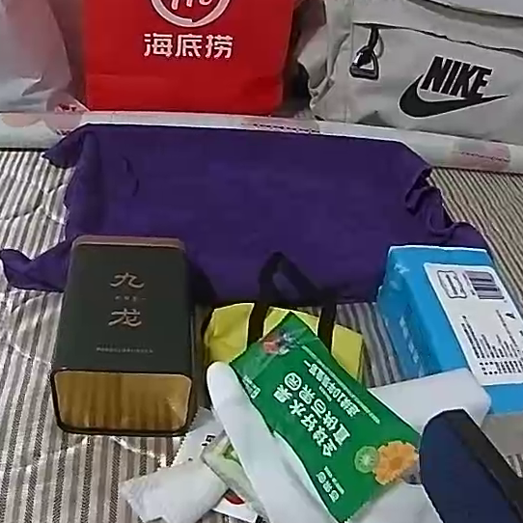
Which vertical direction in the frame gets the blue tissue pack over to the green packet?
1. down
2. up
1.
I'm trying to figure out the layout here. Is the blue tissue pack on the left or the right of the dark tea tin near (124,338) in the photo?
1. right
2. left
1.
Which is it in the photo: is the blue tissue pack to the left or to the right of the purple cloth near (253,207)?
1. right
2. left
1.
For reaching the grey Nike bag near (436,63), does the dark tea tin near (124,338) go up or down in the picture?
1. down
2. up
2.
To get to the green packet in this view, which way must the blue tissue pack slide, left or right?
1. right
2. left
2.
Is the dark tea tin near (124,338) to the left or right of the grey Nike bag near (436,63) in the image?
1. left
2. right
1.
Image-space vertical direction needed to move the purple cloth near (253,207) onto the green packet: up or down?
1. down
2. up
1.
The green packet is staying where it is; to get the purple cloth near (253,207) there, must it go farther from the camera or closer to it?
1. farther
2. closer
2.
